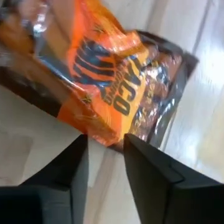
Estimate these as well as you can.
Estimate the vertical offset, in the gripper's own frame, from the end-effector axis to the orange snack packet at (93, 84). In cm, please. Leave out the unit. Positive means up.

3.4

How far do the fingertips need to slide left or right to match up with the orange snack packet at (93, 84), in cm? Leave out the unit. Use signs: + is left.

1.0

